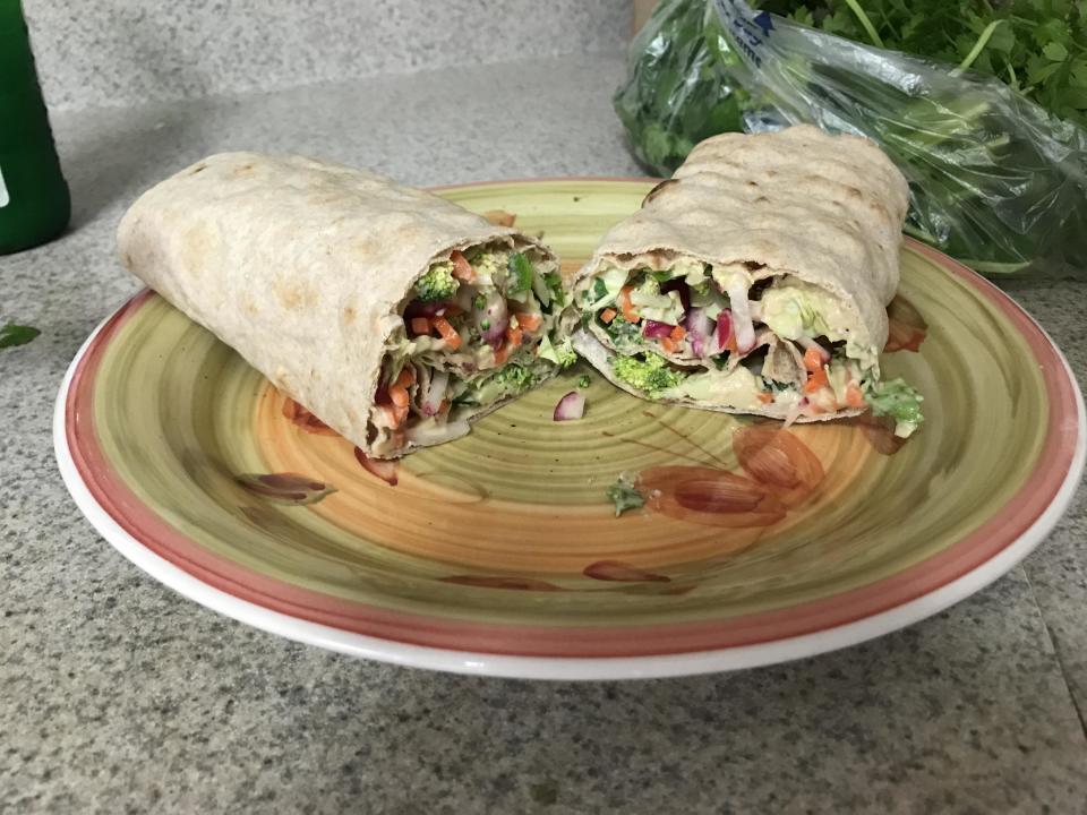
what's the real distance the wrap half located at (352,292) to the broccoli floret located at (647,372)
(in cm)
8.5 cm.
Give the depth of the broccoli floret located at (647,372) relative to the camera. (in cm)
39.9 cm.
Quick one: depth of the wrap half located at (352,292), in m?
0.362 m.
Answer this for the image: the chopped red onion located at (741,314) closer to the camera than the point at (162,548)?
No.
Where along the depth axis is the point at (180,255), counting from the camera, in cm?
39.2 cm.
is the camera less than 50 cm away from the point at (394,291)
Yes.
